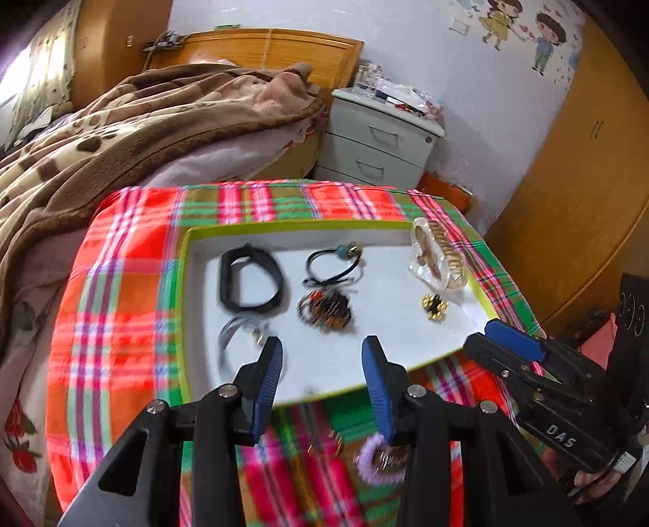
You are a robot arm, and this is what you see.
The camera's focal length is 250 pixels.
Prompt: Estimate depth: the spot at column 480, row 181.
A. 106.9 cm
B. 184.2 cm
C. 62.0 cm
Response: A. 106.9 cm

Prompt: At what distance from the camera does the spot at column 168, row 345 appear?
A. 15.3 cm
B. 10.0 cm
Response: A. 15.3 cm

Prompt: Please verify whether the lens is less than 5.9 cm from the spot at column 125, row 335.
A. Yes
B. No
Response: B. No

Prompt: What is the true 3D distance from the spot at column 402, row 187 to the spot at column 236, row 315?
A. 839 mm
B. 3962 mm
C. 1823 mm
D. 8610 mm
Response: A. 839 mm

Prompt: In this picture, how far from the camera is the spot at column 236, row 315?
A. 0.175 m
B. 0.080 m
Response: A. 0.175 m

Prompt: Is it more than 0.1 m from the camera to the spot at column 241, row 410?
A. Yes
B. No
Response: B. No

